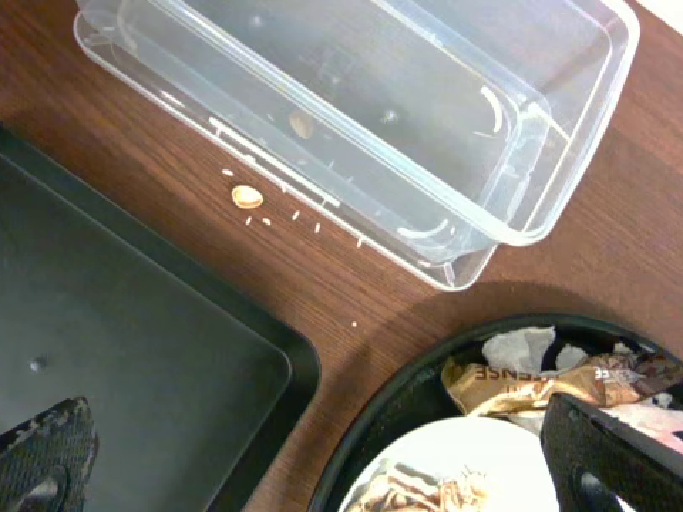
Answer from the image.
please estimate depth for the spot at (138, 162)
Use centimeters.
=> 29.5 cm
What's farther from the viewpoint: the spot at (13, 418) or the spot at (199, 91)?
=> The spot at (199, 91)
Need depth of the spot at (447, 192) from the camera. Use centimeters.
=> 22.8 cm
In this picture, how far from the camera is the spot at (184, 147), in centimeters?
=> 30.5 cm
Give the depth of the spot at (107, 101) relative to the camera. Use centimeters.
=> 29.9 cm
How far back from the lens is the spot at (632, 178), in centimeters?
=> 40.2 cm
